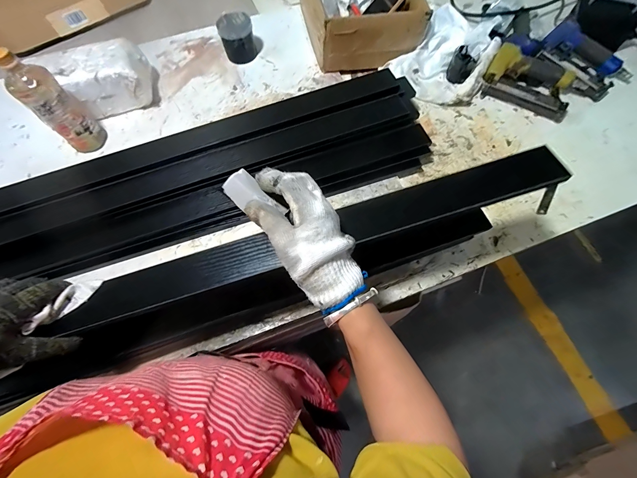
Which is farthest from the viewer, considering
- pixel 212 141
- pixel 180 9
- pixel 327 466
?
pixel 180 9

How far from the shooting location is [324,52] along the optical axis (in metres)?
0.661

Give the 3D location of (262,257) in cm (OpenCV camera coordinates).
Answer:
(-7.0, 2.3, 35.5)

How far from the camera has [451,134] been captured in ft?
2.139

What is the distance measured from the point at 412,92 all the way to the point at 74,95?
739 millimetres

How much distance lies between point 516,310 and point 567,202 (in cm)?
88.9

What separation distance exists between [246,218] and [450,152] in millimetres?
467

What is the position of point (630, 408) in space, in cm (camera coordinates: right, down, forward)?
(136.4, 74.0, 124.8)

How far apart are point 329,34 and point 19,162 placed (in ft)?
2.507

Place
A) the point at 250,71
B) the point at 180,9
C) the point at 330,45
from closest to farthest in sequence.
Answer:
the point at 330,45, the point at 250,71, the point at 180,9

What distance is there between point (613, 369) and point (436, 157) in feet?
5.231

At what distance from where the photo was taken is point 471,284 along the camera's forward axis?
137.5 centimetres

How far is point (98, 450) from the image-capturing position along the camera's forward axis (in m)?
0.200

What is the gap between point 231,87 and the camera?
71.5 cm

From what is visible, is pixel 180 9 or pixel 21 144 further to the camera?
pixel 180 9

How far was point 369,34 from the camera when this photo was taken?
651mm

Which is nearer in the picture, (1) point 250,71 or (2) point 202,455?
(2) point 202,455

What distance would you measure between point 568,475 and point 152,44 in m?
2.002

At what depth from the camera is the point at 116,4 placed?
2.811 ft

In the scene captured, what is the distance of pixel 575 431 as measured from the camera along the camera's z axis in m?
1.184

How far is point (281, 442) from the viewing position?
0.729 feet

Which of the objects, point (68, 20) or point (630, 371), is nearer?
point (68, 20)

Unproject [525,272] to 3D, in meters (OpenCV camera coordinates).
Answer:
(1.057, 0.173, 1.452)
